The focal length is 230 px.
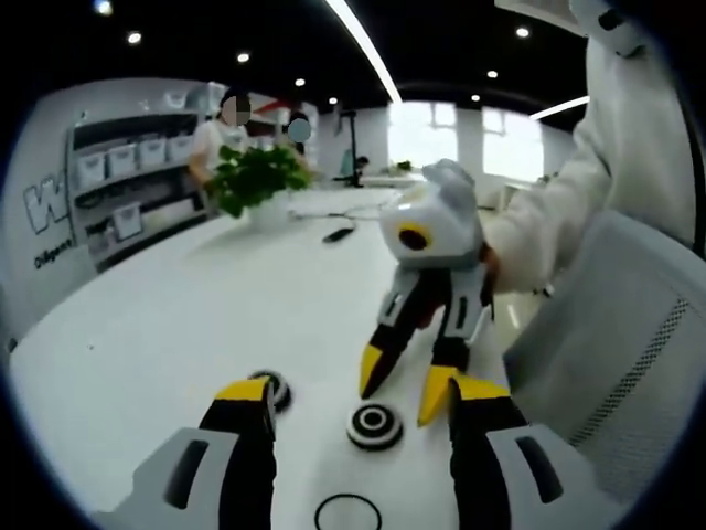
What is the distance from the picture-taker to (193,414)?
5.94 inches

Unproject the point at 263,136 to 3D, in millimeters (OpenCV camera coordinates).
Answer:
(-1470, -2080, 2968)

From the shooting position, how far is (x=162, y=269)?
0.474m

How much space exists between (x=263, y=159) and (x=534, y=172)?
5.699 metres

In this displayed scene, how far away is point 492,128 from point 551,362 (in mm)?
5643

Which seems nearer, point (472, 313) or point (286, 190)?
point (472, 313)

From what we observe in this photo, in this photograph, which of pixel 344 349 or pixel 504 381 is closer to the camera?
pixel 504 381

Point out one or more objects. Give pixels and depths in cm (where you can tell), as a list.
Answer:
- loose black rubber ring [348,515]
- green plant [254,177]: 61.0 cm

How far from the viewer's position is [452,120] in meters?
4.073

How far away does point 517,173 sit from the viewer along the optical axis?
403.2 cm

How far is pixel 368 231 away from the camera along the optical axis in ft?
2.152

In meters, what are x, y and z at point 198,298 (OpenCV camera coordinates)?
(-0.286, 0.049, 0.345)

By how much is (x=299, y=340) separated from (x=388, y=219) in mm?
174

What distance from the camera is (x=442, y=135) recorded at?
427.0cm

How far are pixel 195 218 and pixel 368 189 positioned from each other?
193.4 cm

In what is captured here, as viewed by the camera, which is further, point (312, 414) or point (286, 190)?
point (286, 190)

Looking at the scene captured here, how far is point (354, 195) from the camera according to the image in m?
1.390

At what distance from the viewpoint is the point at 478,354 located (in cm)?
22.3
